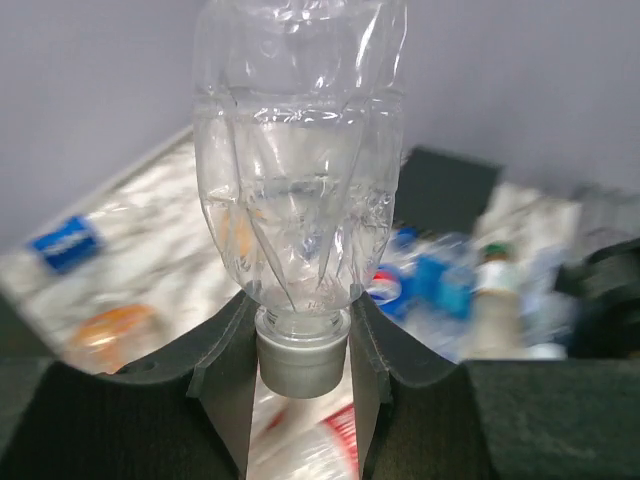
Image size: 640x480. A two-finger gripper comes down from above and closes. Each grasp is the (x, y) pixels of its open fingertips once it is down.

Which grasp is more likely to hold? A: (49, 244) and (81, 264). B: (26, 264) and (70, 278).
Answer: A

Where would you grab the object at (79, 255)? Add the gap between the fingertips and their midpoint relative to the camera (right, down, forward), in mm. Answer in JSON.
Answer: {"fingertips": [[38, 264], [97, 230]], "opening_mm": 88, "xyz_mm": [-373, 3, 569]}

